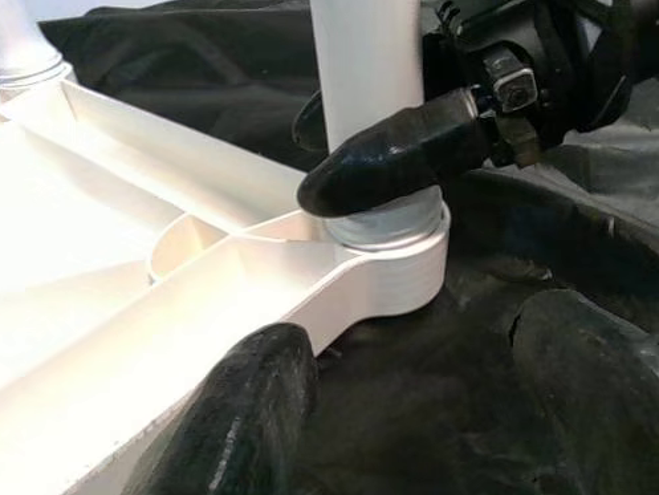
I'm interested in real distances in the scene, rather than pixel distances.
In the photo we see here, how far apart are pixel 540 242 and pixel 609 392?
0.173 metres

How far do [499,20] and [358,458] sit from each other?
0.479ft

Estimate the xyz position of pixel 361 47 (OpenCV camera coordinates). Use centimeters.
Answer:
(1.0, -6.4, 17.6)

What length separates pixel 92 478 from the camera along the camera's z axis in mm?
134

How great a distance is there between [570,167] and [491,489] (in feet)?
0.630

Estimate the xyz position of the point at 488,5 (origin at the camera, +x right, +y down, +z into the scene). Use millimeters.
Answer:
(52, -78, 174)

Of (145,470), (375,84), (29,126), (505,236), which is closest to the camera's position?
(145,470)

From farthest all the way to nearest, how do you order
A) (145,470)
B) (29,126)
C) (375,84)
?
(29,126)
(375,84)
(145,470)

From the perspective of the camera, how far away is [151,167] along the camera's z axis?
11.94 inches

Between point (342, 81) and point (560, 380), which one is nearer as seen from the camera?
point (560, 380)

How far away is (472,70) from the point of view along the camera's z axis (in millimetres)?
178

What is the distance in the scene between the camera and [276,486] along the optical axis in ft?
0.239

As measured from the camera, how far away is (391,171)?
180 mm

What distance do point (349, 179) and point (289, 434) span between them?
116 millimetres

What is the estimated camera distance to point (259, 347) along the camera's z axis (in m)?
0.084

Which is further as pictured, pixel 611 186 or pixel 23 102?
pixel 23 102

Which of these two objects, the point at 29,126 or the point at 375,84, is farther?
the point at 29,126

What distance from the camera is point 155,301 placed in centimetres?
18.8

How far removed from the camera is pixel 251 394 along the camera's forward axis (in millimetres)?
72

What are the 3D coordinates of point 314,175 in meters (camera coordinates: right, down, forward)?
(-0.005, -0.025, 0.192)

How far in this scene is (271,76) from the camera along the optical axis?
1.318 ft

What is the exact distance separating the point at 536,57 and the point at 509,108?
0.019 meters

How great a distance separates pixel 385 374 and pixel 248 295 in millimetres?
65
